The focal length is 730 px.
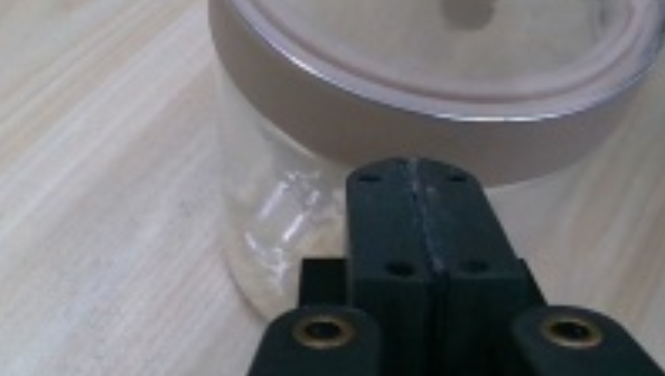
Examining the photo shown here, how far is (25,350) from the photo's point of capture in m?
0.17

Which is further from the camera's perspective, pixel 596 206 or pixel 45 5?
pixel 45 5

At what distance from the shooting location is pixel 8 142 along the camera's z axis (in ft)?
0.69

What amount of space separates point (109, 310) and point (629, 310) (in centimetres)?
13.7

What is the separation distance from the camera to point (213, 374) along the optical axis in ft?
0.57

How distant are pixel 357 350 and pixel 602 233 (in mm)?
157

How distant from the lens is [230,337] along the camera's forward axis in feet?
0.59

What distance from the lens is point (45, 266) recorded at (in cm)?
18.8

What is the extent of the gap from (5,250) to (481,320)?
0.15m

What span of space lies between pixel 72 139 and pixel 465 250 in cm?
15.6

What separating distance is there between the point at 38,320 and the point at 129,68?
0.09 meters

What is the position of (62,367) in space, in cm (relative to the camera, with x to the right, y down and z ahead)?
(-6.4, 4.3, 17.2)

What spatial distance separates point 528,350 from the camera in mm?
69

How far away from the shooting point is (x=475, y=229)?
0.09 m

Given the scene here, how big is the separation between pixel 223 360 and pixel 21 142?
0.293 ft

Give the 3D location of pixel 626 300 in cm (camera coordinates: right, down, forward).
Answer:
(8.1, 3.1, 19.6)

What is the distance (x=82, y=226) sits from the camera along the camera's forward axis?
0.20 meters

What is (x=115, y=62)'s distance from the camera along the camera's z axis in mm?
232

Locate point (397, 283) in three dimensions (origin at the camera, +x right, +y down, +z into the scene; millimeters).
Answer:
(8, 11, 83)
